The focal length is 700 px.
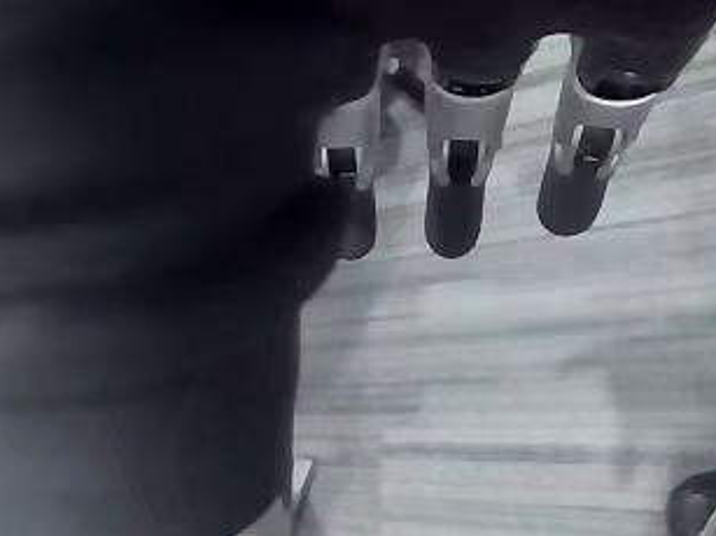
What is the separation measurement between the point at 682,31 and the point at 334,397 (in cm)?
69.5

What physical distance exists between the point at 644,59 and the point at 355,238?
88mm

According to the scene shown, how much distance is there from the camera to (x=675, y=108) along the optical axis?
618mm

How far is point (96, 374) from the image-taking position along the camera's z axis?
47mm

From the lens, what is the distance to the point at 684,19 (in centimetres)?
7.4

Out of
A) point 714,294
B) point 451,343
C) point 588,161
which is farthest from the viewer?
point 451,343

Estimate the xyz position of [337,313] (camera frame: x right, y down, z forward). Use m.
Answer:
(-0.024, 0.050, 0.775)

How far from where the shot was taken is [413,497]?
2.189ft

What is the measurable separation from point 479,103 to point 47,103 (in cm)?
10.1

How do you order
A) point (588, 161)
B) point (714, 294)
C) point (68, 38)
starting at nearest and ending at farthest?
point (68, 38) → point (588, 161) → point (714, 294)

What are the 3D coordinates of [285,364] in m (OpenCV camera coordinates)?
(-0.006, 0.008, 0.059)

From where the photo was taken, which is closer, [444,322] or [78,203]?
[78,203]

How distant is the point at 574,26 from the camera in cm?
7.4

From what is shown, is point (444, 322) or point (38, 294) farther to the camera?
point (444, 322)

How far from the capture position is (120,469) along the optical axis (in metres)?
0.049

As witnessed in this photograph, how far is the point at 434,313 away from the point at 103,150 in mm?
666

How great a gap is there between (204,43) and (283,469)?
3.4 cm

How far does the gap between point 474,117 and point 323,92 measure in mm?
91

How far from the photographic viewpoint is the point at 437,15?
0.068 m

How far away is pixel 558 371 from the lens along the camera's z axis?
61.6 cm

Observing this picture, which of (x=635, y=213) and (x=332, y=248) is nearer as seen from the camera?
(x=332, y=248)

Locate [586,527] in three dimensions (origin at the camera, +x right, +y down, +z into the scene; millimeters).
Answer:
(193, 220, 569)

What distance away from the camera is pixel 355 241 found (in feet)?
0.589
